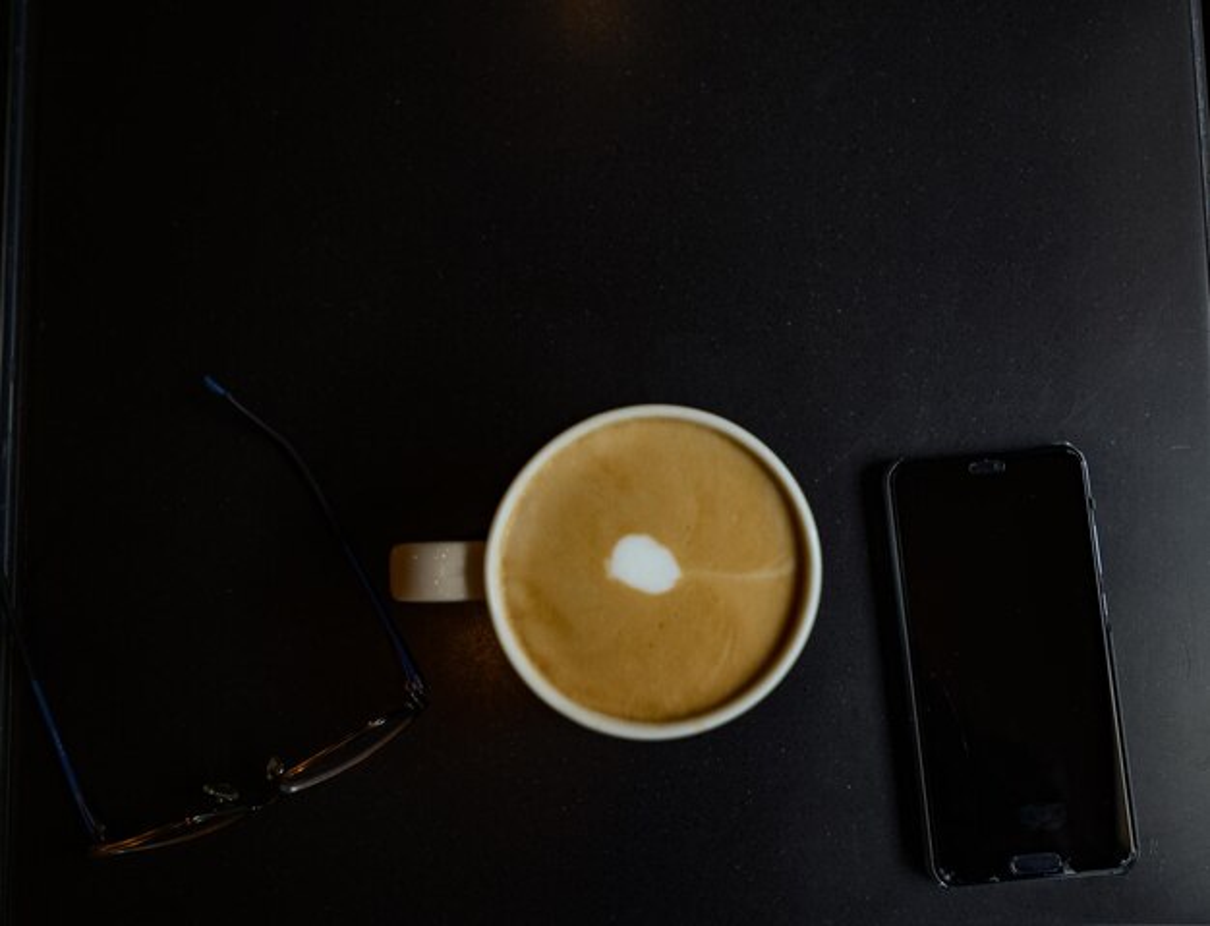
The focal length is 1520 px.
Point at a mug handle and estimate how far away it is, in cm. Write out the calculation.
Pixel: (437, 571)
Opposite edges: (391, 573), (482, 571)
Span in pixels = √((482 − 391)² + (573 − 571)²) = 91 px
True span ≈ 2.8 cm
Distance from the camera = focal length × true span ÷ span in pixels = 1520 × 2.8 ÷ 91 = 46.8 cm
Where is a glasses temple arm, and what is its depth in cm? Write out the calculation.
Pixel: (343, 540)
Opposite edges: (211, 377), (424, 702)
Span in pixels = √((424 − 211)² + (702 − 377)²) = 389 px
True span ≈ 13.0 cm
Distance from the camera = focal length × true span ÷ span in pixels = 1520 × 13.0 ÷ 389 = 50.8 cm
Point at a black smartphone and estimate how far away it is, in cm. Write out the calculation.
Pixel: (1008, 665)
Opposite edges: (980, 457), (1038, 874)
Span in pixels = √((1038 − 980)² + (874 − 457)²) = 421 px
True span ≈ 14.5 cm
Distance from the camera = focal length × true span ÷ span in pixels = 1520 × 14.5 ÷ 421 = 52.4 cm
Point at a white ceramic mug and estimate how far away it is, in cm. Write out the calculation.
Pixel: (488, 582)
Opposite edges: (391, 575), (820, 582)
Span in pixels = √((820 − 391)² + (582 − 575)²) = 429 px
True span ≈ 13.4 cm
Distance from the camera = focal length × true span ÷ span in pixels = 1520 × 13.4 ÷ 429 = 47.5 cm
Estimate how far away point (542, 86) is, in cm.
53.3
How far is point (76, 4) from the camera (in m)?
0.529
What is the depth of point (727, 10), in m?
0.536
